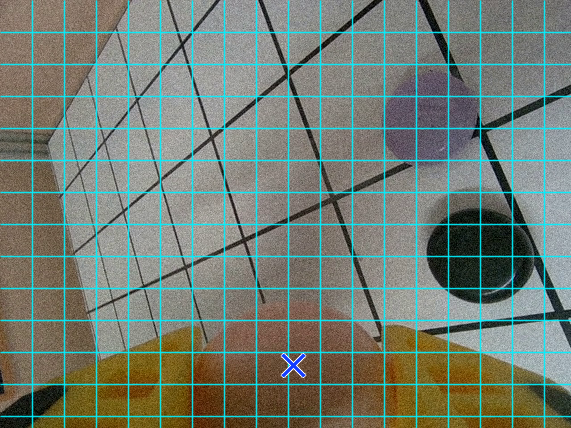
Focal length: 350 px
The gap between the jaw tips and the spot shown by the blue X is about 1.8 cm.
